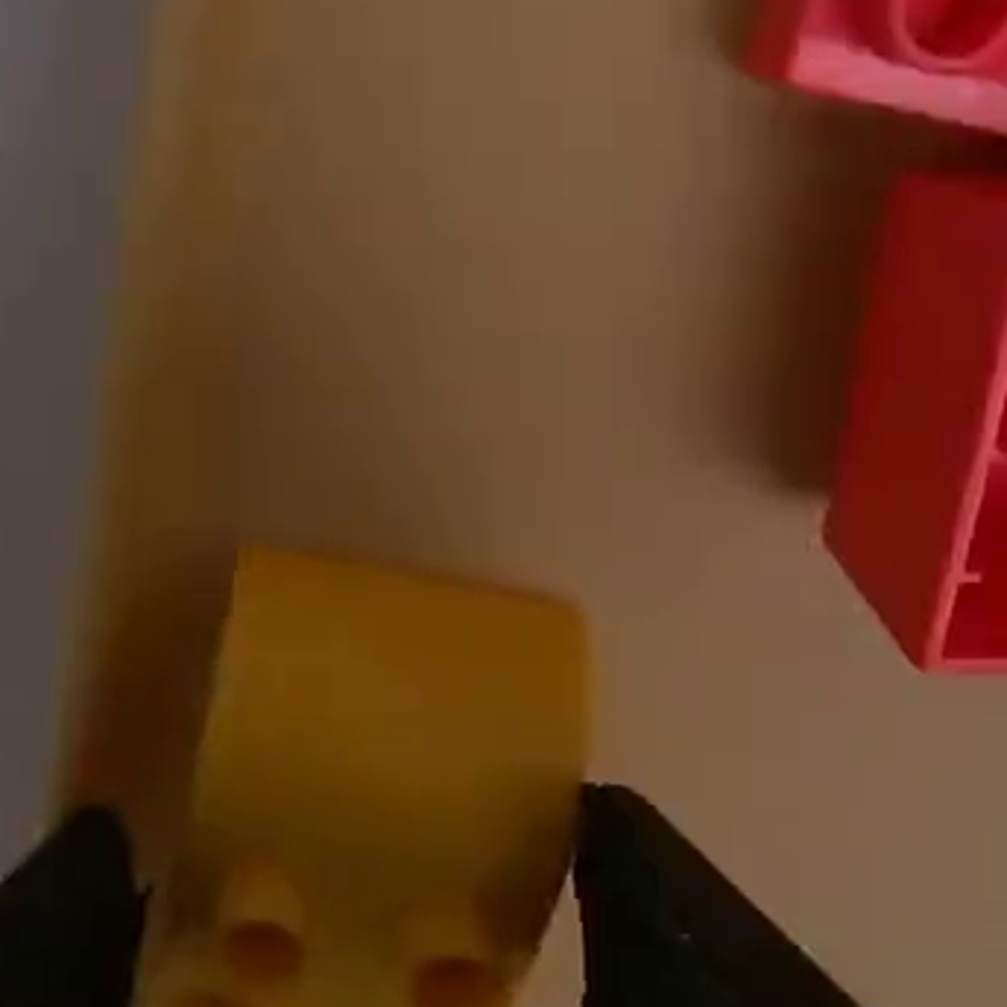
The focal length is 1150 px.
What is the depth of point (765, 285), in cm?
9.6
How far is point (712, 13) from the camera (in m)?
0.087
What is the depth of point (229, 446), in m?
0.103
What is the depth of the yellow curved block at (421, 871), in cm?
8.9
